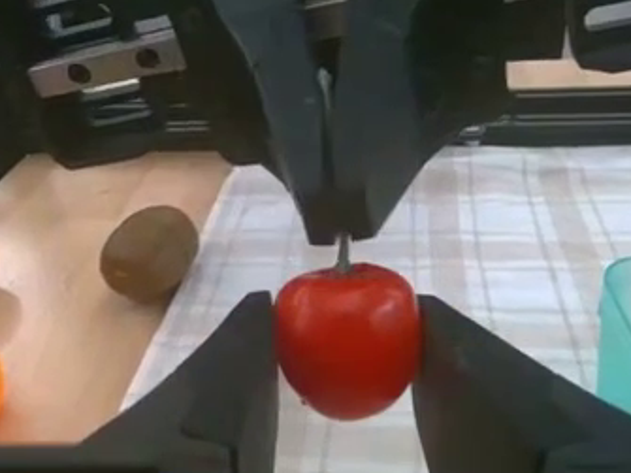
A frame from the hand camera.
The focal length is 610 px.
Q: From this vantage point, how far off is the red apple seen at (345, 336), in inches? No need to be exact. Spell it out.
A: four inches
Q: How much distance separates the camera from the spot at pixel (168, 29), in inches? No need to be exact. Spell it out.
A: six inches
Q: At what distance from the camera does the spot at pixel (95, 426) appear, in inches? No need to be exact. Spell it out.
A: twelve inches
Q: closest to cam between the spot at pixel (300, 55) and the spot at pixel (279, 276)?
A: the spot at pixel (300, 55)
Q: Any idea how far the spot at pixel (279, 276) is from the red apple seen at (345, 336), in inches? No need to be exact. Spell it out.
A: eleven inches
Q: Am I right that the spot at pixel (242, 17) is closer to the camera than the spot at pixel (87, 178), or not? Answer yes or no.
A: yes
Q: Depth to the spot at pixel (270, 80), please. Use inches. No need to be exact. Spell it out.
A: five inches
